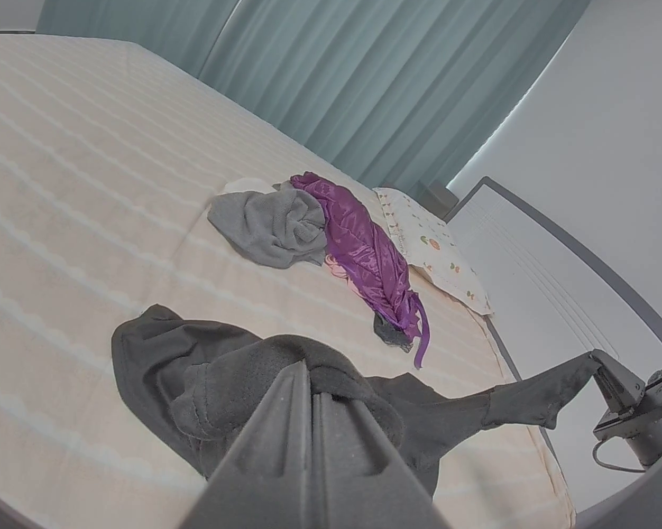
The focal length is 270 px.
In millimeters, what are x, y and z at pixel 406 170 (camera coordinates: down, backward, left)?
(-591, -1655, -491)

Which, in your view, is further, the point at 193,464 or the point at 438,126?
the point at 438,126

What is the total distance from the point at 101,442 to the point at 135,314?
0.453 ft

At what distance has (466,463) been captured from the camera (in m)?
0.399

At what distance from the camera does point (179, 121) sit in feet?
2.025

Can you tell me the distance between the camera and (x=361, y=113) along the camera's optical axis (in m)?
1.440

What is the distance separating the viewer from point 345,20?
3.711 ft

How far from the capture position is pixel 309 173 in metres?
0.582

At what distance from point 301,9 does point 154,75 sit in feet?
2.991

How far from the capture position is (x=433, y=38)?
1175 mm

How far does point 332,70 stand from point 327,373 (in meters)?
1.640

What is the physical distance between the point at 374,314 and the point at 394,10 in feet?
5.163

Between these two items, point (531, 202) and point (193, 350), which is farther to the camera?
point (531, 202)

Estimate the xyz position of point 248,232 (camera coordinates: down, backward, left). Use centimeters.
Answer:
(-5.1, -43.2, 13.5)

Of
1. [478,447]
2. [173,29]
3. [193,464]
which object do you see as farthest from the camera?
[173,29]

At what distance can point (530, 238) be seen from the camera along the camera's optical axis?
944 millimetres

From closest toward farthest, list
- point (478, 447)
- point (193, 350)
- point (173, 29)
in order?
1. point (193, 350)
2. point (478, 447)
3. point (173, 29)

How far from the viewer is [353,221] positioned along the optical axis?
57.6cm

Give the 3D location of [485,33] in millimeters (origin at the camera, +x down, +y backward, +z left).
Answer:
(-1297, -1127, -927)

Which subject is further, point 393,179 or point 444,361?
point 393,179

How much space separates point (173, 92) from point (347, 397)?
1.074 m

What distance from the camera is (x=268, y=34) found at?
3.825 feet

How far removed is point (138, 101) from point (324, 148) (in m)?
1.155
